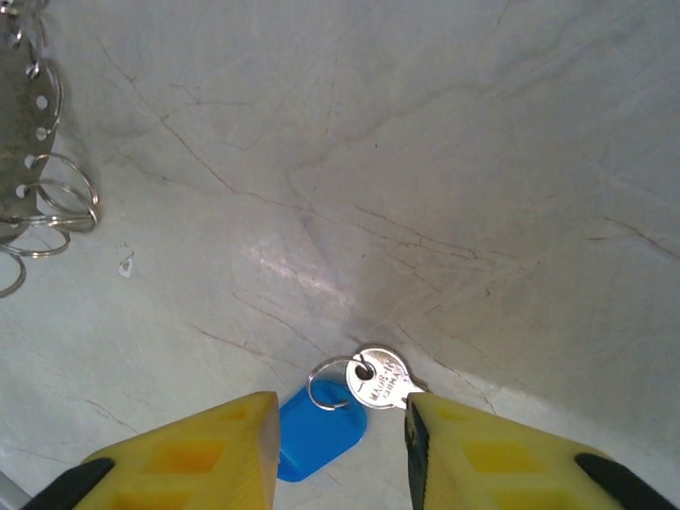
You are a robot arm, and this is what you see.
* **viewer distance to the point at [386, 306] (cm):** 10.8
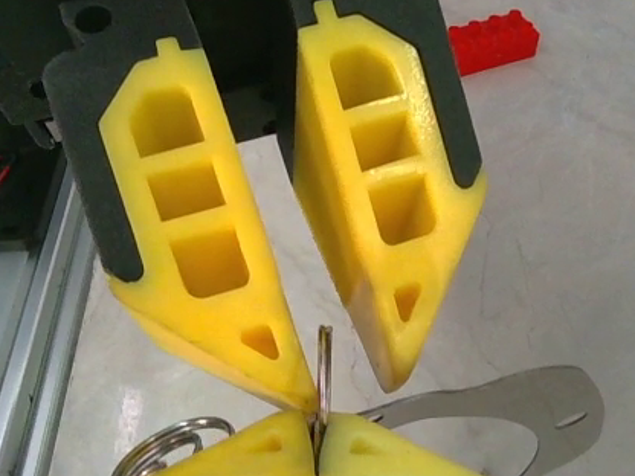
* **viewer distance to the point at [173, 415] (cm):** 29.4
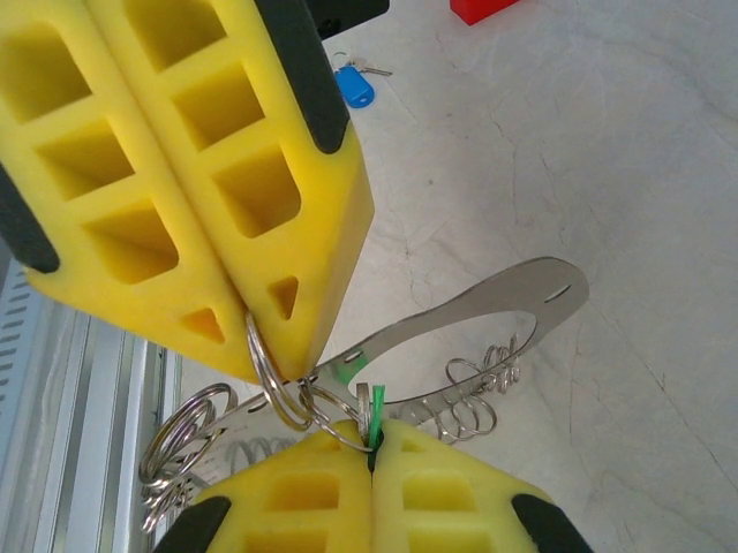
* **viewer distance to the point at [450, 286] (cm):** 26.1
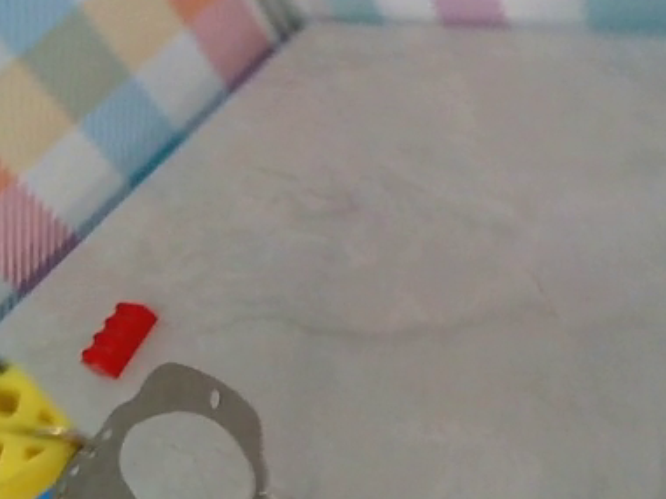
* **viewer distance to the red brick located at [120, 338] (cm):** 57.5
